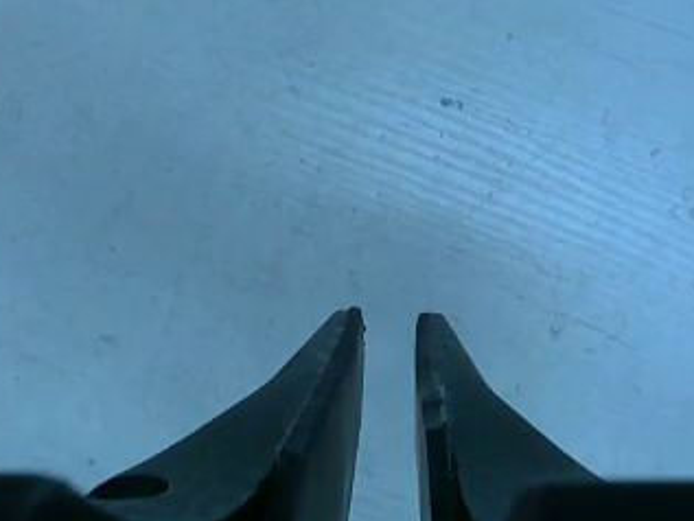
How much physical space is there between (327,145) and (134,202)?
2.47 inches

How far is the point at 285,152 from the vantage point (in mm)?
269

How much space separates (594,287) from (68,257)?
16.5 cm

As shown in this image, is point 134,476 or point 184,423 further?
point 184,423

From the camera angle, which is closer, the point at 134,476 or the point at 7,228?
the point at 134,476

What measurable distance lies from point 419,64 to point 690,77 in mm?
85

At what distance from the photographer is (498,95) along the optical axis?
26.3cm

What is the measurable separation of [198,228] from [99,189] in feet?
0.109

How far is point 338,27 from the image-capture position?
0.266 metres

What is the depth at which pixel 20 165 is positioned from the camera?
27.6 cm

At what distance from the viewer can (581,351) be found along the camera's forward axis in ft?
0.867

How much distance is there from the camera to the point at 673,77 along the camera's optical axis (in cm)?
25.8

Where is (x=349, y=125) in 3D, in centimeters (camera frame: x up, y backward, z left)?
(4.2, -26.7, -0.1)

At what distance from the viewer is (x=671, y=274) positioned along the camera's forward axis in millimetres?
261

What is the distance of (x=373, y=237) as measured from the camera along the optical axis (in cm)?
26.8

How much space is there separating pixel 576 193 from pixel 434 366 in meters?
0.161

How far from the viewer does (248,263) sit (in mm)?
272

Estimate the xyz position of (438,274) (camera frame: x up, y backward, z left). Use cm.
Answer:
(-0.4, -26.7, -2.9)

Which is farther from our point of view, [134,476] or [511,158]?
[511,158]

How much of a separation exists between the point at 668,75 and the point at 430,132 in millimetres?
77

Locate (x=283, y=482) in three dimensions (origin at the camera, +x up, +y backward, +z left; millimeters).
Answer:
(-20, -80, 6)
